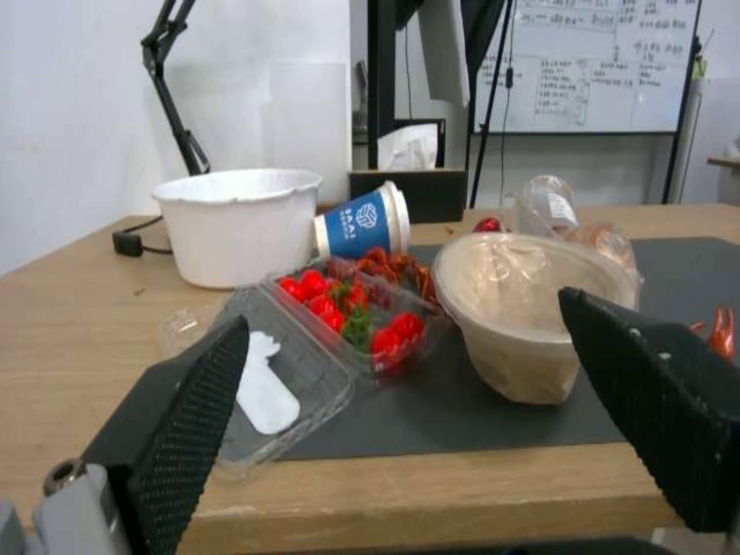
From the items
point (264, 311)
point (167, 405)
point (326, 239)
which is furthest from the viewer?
point (326, 239)

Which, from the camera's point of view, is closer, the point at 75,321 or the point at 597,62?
the point at 75,321

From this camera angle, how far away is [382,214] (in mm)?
471

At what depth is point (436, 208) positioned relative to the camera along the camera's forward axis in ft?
2.344

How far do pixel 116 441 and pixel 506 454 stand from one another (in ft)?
0.710

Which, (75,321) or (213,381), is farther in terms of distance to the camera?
(75,321)

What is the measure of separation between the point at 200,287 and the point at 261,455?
0.287 metres

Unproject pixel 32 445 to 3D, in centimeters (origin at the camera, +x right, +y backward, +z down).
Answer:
(-22.0, -24.0, 8.0)

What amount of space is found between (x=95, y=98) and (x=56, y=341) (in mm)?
536

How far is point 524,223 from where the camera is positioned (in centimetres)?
52.1

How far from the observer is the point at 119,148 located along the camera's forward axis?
2.454 feet

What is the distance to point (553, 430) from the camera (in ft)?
0.813

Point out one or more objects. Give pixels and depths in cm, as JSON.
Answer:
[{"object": "tray", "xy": [355, 320], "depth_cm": 32.8}]

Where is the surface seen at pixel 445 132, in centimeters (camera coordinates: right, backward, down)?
(50.6, -263.9, -77.4)

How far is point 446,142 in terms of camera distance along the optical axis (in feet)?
8.754

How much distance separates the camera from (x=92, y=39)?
2.282ft

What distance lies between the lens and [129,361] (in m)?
0.325

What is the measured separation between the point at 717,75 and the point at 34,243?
3612 mm
